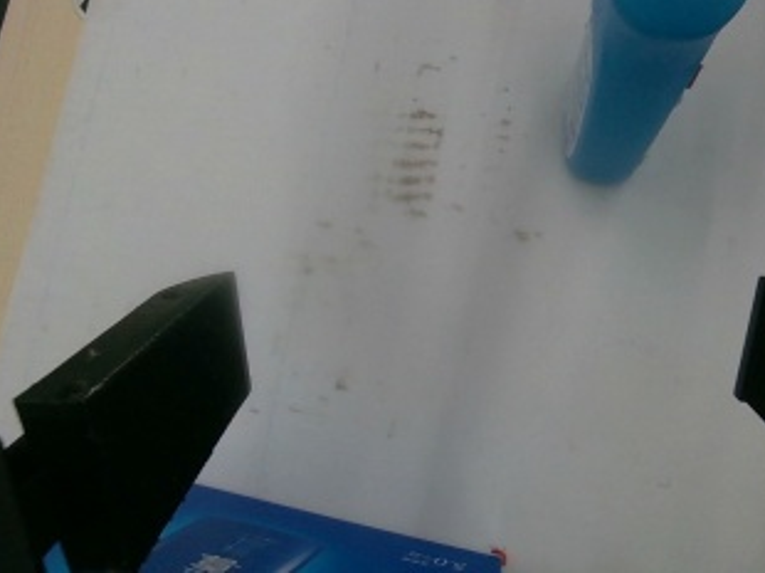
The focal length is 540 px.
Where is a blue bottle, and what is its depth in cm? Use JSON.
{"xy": [660, 18], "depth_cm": 17.7}
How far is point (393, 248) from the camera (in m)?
0.342
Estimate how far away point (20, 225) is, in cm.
39.2
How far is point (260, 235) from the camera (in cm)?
35.4
